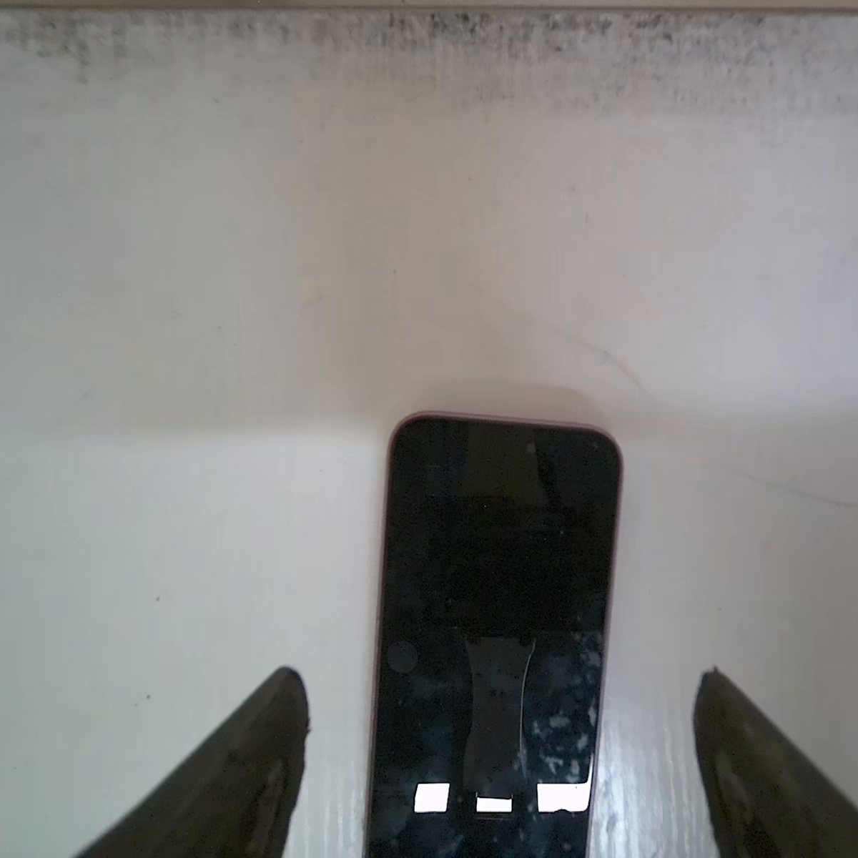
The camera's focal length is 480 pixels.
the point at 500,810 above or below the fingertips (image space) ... below
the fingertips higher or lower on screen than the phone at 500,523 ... lower
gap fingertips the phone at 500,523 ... 5.7cm
